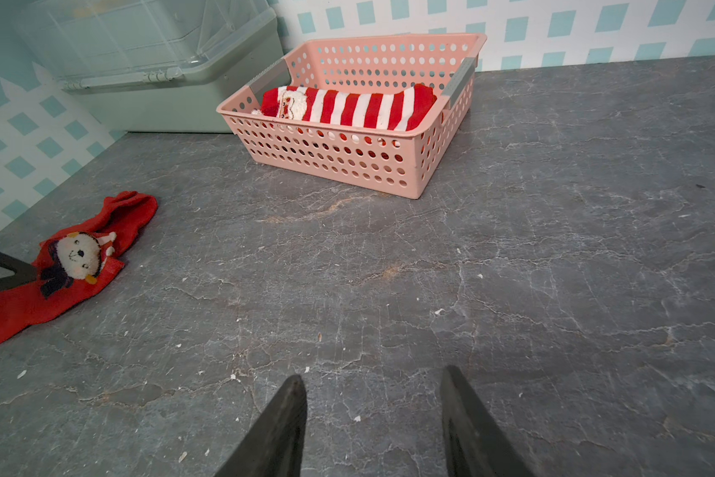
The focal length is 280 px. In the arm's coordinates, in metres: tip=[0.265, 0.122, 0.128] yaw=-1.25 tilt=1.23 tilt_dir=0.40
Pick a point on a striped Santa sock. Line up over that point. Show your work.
Striped Santa sock: pixel (395, 112)
Spot straight below the gripper: (407, 457)
Offset right in the image ≈ 0.019 m (measured parallel to the ground, though from here the point appears left of the landing spot)
Offset up in the image ≈ 0.320 m
Image right, in the arm's axes = (cos(yaw), sin(yaw)) = (cos(-1.25), sin(-1.25)) = (0.315, -0.949)
Image up, in the arm's axes = (-sin(yaw), cos(yaw)) = (0.949, 0.315)
Move = offset right × image right + offset up × image up = 0.019 × (0.315, -0.949) + 0.320 × (0.949, 0.315) = (0.310, 0.083) m
New position = tip + move = (0.265, 0.122) + (0.310, 0.083) = (0.575, 0.205) m
Distance to move = √(0.310² + 0.083²) = 0.321 m
Lined up before the move (within 0.02 m)? 0.321 ≥ 0.02, so no
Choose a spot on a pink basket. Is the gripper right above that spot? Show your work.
Pink basket: pixel (387, 161)
Spot straight below the gripper: (407, 457)
Offset right in the image ≈ 0.005 m (measured parallel to the ground, though from here the point appears left of the landing spot)
Offset up in the image ≈ 0.219 m
Image right, in the arm's axes = (cos(yaw), sin(yaw)) = (cos(-1.25), sin(-1.25)) = (0.315, -0.949)
Image up, in the arm's axes = (-sin(yaw), cos(yaw)) = (0.949, 0.315)
Move = offset right × image right + offset up × image up = 0.005 × (0.315, -0.949) + 0.219 × (0.949, 0.315) = (0.209, 0.064) m
New position = tip + move = (0.265, 0.122) + (0.209, 0.064) = (0.474, 0.186) m
Distance to move = √(0.209² + 0.064²) = 0.219 m
Lined up (within 0.02 m)? 0.219 ≥ 0.02, so no
